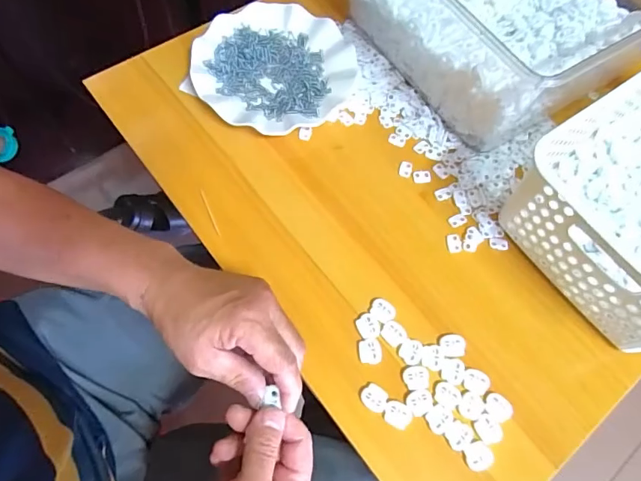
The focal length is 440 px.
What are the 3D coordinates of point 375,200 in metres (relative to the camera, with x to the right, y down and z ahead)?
(0.058, -0.042, 0.467)

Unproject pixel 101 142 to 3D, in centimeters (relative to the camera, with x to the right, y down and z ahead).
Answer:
(-50.0, -22.3, 99.5)

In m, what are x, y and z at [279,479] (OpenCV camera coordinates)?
(-0.030, 0.175, 0.322)

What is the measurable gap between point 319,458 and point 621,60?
1.683 ft

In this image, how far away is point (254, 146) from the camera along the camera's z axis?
1.580ft

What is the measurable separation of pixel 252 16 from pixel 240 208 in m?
0.249

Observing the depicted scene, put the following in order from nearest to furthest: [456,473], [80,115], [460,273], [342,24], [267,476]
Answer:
[267,476]
[456,473]
[460,273]
[342,24]
[80,115]

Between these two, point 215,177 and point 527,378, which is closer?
point 527,378

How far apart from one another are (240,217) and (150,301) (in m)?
0.150

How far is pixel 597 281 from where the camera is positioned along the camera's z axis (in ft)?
1.233

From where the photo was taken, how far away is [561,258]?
1.299ft

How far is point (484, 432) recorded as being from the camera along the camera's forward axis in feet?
1.230

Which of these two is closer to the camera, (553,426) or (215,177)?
(553,426)

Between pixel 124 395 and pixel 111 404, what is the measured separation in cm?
1.6

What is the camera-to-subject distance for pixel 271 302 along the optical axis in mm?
326

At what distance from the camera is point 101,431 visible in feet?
1.379

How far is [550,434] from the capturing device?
1.246ft

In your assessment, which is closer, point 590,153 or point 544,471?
point 544,471

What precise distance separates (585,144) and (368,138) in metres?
0.220

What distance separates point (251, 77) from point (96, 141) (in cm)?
64.3

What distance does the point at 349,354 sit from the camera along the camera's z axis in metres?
0.396

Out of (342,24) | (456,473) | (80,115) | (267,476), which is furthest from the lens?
(80,115)

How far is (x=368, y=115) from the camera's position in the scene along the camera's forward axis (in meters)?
0.508
